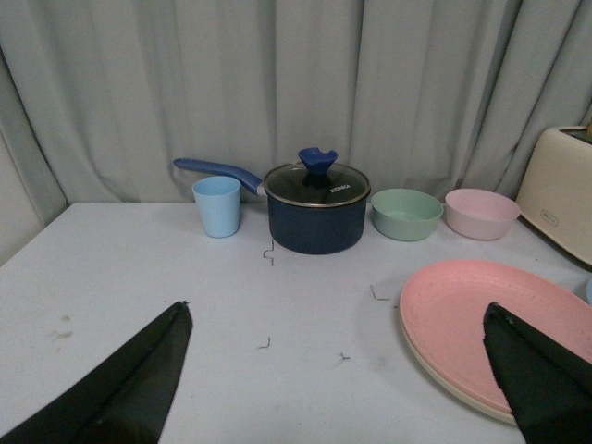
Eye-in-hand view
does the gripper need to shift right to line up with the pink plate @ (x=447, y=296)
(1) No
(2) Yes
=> (2)
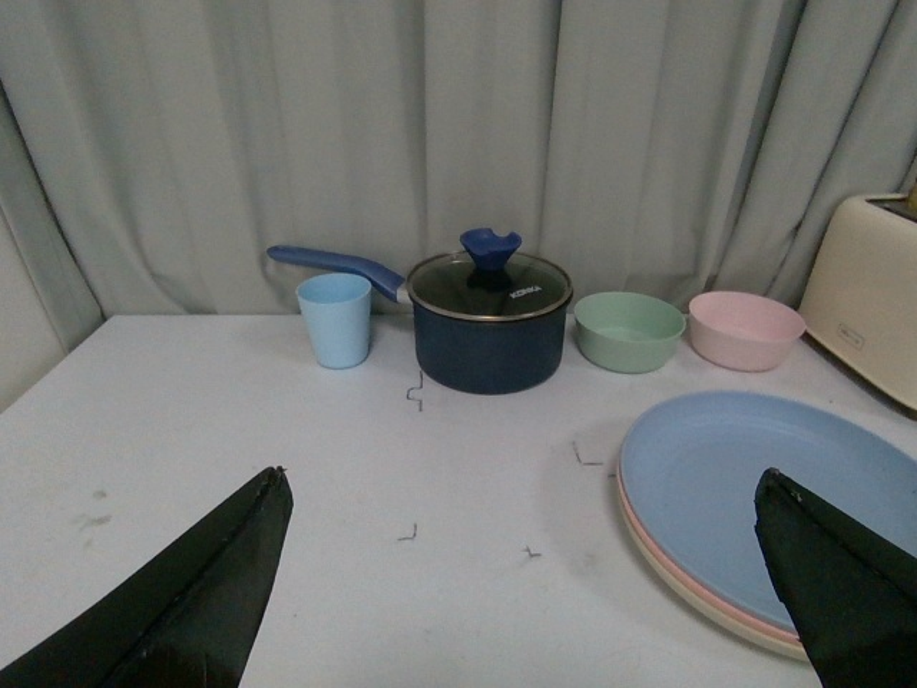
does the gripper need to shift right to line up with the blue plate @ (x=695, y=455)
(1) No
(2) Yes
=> (2)
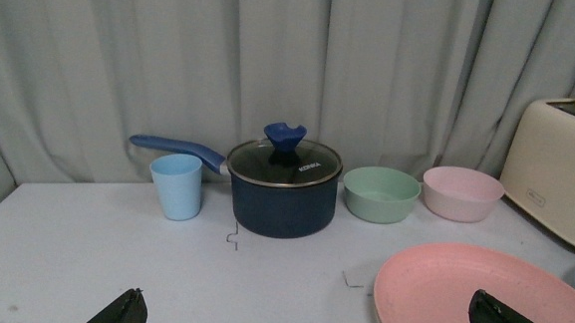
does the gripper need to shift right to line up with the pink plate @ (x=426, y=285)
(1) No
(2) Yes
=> (2)
